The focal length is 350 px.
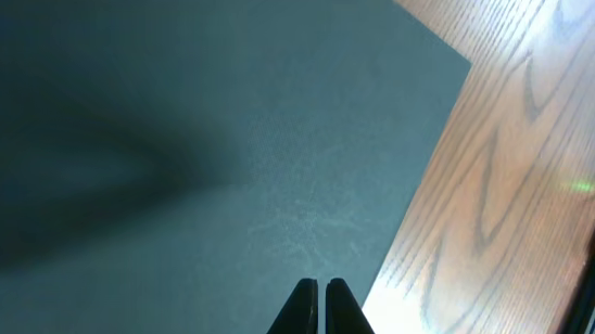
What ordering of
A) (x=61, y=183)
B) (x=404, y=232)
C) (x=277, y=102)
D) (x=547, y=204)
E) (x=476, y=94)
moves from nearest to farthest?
1. (x=61, y=183)
2. (x=277, y=102)
3. (x=404, y=232)
4. (x=476, y=94)
5. (x=547, y=204)

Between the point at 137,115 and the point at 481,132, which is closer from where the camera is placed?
the point at 137,115

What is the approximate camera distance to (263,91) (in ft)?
0.47

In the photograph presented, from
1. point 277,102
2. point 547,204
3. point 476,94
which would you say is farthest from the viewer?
point 547,204

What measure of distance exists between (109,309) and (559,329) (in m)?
0.43

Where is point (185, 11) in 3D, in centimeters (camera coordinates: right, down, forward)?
(-4.2, -5.8, 13.5)

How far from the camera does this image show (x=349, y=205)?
15.8 cm

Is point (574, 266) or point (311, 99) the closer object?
point (311, 99)

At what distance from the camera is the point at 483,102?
30.5cm

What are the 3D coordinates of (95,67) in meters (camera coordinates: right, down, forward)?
(-0.070, -0.034, 0.127)

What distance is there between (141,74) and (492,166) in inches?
11.72

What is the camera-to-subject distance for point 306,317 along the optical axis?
70 millimetres

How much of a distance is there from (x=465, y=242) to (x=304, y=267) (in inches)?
8.31

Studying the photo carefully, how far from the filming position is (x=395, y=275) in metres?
0.28

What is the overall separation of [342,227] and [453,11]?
0.23m

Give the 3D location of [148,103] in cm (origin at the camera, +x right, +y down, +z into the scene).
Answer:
(-5.4, -2.3, 13.2)

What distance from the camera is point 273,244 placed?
5.82 inches

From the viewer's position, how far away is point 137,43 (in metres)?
0.13

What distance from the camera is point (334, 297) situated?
0.257 feet

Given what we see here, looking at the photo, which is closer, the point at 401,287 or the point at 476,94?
the point at 401,287

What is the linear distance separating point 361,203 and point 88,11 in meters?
0.13

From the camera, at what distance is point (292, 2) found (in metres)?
0.15

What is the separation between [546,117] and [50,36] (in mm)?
395
